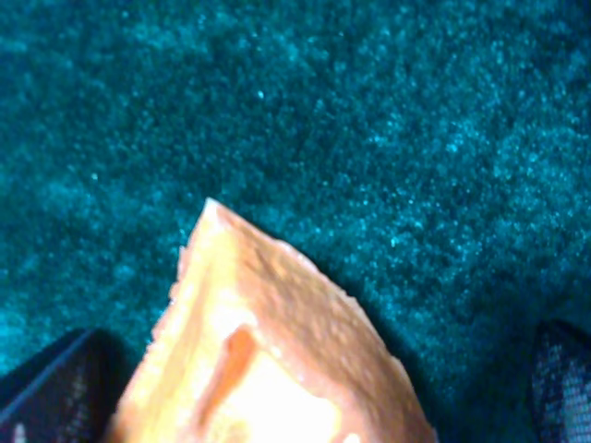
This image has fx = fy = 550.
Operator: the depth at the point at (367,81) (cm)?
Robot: Maybe 11 centimeters.
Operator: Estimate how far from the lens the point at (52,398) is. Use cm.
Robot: Maybe 11 centimeters.
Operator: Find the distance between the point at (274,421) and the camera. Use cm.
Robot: Roughly 9 centimeters from the viewpoint.
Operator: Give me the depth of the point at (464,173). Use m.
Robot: It's about 0.11 meters away.
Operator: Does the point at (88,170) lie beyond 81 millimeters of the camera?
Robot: Yes.
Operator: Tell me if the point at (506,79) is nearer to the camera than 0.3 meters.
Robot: Yes.
